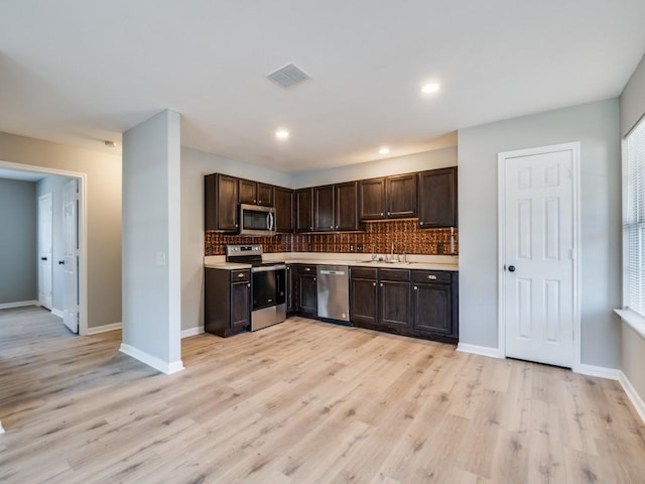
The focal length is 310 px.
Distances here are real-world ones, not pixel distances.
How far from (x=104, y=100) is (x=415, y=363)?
3986mm

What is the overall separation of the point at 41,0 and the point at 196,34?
78 cm

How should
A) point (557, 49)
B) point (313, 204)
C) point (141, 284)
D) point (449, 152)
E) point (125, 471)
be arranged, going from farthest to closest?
point (313, 204) > point (449, 152) > point (141, 284) > point (557, 49) > point (125, 471)

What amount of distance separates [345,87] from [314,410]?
264 centimetres

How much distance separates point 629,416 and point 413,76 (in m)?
3.00

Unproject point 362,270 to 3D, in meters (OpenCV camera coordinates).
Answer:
(0.59, 0.42, 4.53)

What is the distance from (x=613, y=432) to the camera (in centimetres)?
206

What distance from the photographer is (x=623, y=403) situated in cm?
241

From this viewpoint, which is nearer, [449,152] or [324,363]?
[324,363]

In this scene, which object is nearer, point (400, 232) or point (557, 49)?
point (557, 49)

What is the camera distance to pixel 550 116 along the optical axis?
10.2 ft

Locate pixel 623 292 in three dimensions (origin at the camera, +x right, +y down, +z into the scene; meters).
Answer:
(2.67, 0.45, 2.73)

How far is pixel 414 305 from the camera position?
4023 millimetres

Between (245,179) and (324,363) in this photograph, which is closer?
(324,363)

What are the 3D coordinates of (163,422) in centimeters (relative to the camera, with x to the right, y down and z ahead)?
(-113, 129, 219)

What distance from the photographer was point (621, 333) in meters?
2.77

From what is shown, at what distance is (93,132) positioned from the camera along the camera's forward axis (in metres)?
3.68

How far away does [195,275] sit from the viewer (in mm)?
4359

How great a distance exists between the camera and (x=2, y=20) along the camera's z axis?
6.00ft

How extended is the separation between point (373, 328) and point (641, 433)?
280 centimetres

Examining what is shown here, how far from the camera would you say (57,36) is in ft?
6.47

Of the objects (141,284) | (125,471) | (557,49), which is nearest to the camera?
(125,471)

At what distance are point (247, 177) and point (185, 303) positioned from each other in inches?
88.2
